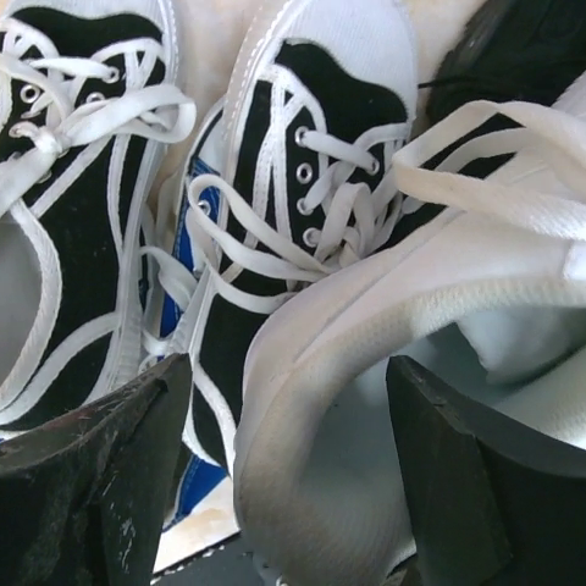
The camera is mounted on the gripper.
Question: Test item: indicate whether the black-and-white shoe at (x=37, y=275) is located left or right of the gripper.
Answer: left

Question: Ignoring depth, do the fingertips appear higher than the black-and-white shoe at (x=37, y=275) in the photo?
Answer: no

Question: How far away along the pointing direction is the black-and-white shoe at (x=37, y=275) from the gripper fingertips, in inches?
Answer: 1.8

